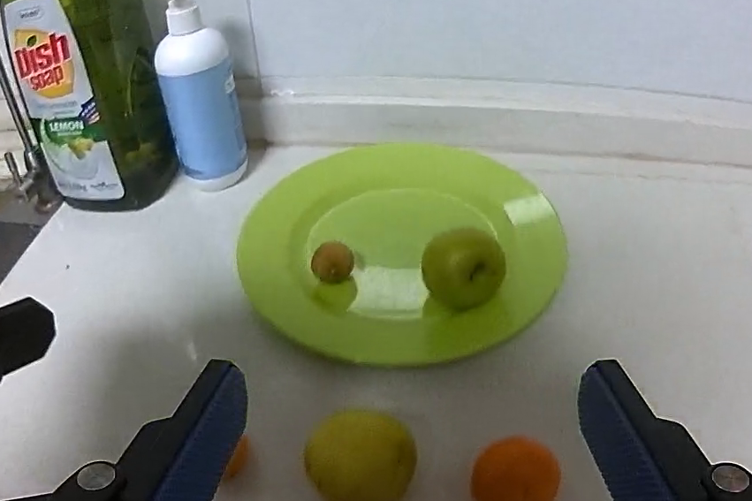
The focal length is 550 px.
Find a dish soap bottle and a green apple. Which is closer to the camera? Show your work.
Dish soap bottle: pixel (87, 85), depth ≈ 34.7 cm
Green apple: pixel (465, 268), depth ≈ 30.7 cm
Depths: 30.7 < 34.7
Closer: green apple
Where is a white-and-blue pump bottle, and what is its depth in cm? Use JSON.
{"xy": [198, 104], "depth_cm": 39.0}
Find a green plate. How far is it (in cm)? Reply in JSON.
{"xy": [520, 218], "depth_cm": 38.6}
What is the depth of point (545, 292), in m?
0.324
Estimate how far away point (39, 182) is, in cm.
44.1
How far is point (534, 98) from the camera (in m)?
0.463
